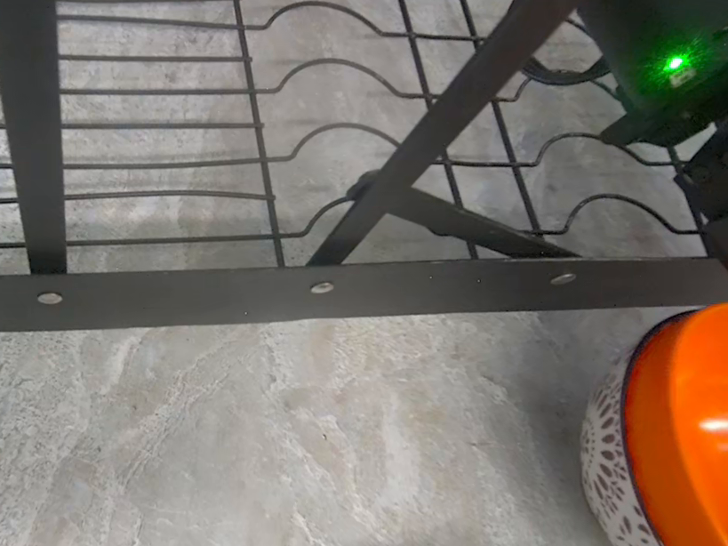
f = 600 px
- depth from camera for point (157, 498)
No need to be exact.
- around 22 cm
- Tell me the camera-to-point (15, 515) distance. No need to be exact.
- around 19 cm
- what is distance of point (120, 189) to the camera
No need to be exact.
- around 26 cm
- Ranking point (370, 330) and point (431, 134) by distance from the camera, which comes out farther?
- point (370, 330)
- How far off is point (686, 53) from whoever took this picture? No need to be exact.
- around 25 cm
